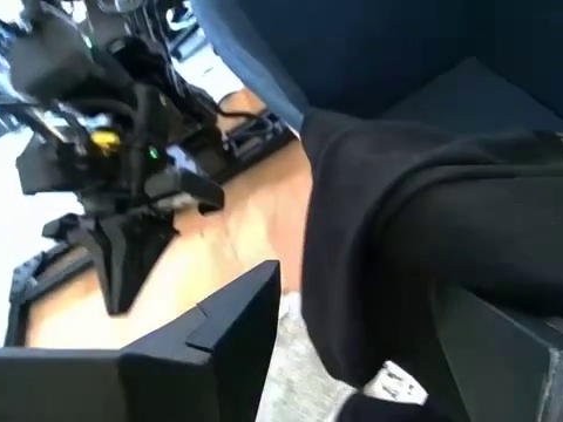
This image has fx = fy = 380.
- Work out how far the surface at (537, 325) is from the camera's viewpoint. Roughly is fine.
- about 62 millimeters
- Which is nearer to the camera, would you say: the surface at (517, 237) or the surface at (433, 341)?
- the surface at (517, 237)
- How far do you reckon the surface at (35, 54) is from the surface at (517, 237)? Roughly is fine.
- about 333 millimeters
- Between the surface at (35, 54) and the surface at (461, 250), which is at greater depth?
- the surface at (35, 54)
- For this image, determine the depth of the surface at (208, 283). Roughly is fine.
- about 470 millimeters
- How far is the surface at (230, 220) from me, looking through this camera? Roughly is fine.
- about 504 millimeters
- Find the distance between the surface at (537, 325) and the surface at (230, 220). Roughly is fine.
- about 455 millimeters
